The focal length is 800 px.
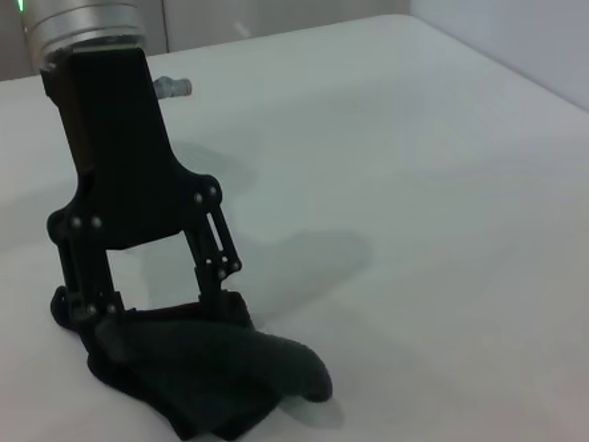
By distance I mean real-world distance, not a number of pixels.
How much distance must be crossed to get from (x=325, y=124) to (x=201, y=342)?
0.306 meters

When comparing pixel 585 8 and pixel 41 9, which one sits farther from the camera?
pixel 585 8

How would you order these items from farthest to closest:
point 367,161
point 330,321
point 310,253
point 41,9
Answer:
point 367,161
point 310,253
point 330,321
point 41,9

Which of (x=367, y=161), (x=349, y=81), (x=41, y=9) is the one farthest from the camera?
(x=349, y=81)

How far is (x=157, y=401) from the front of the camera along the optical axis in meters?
0.392

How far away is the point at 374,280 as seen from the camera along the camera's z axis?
1.607 ft

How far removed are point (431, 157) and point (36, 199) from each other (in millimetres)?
291

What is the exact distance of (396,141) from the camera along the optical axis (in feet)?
2.083

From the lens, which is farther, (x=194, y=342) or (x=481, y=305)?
(x=481, y=305)

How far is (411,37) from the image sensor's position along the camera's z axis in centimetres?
81.4

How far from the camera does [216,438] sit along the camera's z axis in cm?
38.4

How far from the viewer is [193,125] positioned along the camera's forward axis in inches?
25.75

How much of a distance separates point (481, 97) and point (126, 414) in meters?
0.439

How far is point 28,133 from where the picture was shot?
63.9 centimetres

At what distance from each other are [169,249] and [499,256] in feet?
0.686

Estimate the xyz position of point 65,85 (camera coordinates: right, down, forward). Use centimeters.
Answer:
(-10.1, -5.9, 35.4)

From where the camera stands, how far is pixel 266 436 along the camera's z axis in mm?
387

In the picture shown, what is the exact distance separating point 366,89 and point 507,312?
0.996 feet

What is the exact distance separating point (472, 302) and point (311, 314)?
95 mm

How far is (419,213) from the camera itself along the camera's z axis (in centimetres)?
55.1

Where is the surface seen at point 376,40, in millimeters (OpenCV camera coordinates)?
(82, -179, 807)

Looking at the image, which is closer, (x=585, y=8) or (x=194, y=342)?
(x=194, y=342)

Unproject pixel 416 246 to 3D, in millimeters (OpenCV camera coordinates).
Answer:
(79, 17, 520)
